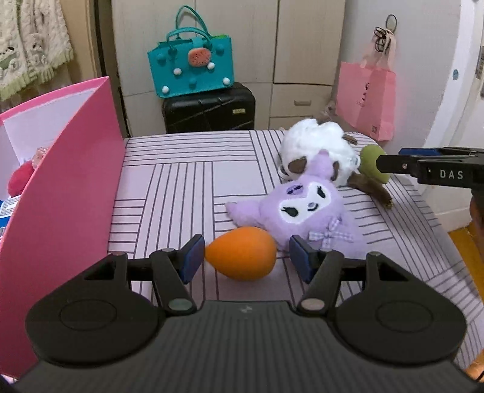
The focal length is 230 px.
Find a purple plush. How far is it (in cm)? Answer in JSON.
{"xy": [306, 206], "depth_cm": 17.5}
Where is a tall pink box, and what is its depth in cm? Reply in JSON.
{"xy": [56, 235], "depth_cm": 9.3}
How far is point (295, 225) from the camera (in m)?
0.17
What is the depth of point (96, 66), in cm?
83.2
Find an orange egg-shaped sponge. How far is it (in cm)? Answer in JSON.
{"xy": [242, 254], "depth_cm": 14.1}
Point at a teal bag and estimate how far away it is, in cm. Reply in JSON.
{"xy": [197, 64], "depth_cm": 69.2}
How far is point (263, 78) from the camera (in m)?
0.98
